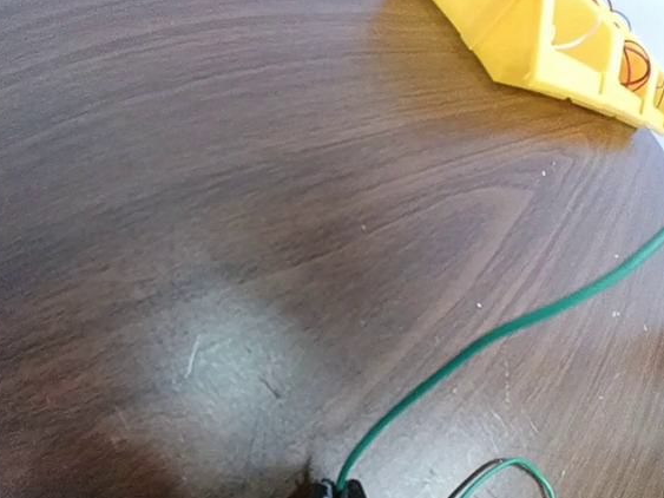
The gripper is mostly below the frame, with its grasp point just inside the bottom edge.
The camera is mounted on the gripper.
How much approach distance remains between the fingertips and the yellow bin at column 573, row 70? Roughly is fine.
~19 cm
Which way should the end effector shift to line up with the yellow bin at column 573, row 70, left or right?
right
